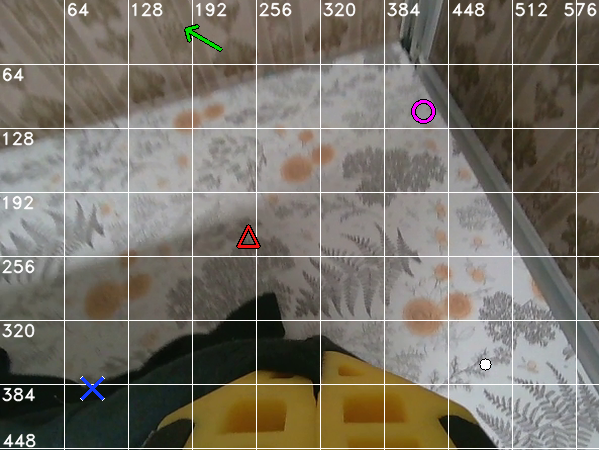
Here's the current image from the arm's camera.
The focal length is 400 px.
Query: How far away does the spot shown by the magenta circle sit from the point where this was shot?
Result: The camera is 0.538 metres from the spot shown by the magenta circle.
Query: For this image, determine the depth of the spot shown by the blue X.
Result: Looks like 0.414 metres.
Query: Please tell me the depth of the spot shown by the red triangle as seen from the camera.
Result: I'd estimate 0.483 metres.
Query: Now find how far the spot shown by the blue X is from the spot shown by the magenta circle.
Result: Approximately 0.522 metres.
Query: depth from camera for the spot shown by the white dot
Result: Close to 0.398 metres.
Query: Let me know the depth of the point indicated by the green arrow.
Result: I'd say 0.518 metres.
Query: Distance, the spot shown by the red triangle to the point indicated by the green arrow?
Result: Roughly 0.287 metres in a straight line.
